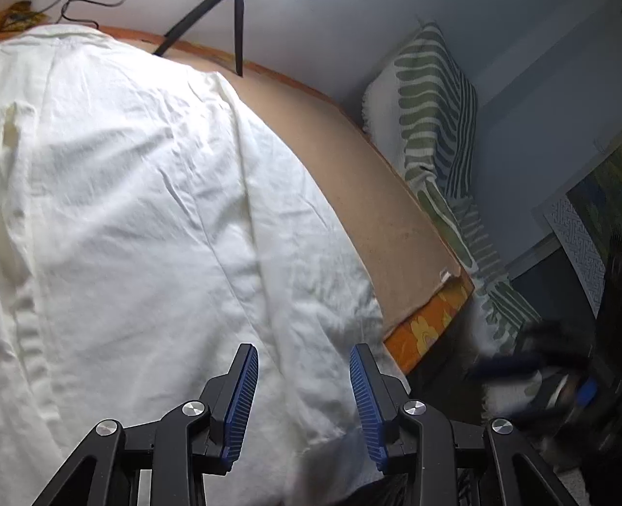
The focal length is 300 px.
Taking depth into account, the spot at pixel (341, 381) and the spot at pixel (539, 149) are 1.548 m apart.
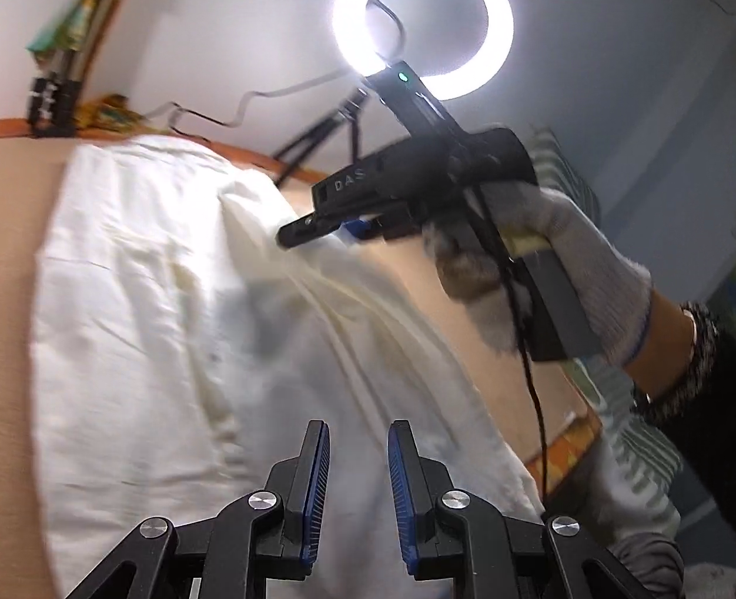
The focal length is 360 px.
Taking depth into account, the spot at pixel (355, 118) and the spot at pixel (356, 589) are 0.552 m apart.
